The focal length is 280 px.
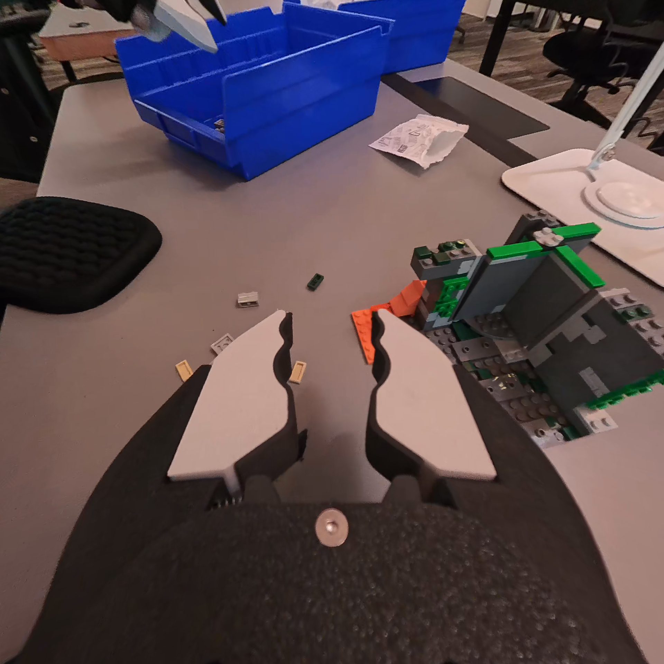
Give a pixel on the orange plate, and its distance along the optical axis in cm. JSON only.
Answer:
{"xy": [362, 334], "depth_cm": 21.7}

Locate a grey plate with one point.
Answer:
(221, 343)

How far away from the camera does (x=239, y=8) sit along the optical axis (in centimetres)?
66.6

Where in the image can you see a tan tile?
(297, 371)

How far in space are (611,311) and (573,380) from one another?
49 millimetres

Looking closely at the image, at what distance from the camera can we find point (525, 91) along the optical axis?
2.378 m

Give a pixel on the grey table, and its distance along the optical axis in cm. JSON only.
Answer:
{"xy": [323, 215], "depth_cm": 30.7}

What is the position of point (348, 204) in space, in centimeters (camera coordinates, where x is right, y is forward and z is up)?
(1.9, 31.7, 14.6)

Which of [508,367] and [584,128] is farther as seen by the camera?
[584,128]

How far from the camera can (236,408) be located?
0.077m

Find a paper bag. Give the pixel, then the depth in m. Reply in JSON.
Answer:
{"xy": [420, 140], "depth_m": 0.353}

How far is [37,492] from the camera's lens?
163 mm

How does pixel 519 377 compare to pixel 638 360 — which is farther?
pixel 519 377

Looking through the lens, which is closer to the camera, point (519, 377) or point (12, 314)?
point (519, 377)

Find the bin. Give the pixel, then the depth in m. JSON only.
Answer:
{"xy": [294, 97], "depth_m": 0.320}

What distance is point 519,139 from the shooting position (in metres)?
0.399

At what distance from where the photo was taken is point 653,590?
13.8 centimetres

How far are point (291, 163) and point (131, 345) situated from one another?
0.978ft

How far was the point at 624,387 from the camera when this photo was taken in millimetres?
143

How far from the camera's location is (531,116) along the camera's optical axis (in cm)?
44.0

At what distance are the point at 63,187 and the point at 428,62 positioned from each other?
68.9cm

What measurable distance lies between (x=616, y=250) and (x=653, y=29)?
1732 mm

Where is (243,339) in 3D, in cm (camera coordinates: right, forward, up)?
(-3.3, 10.6, -0.3)
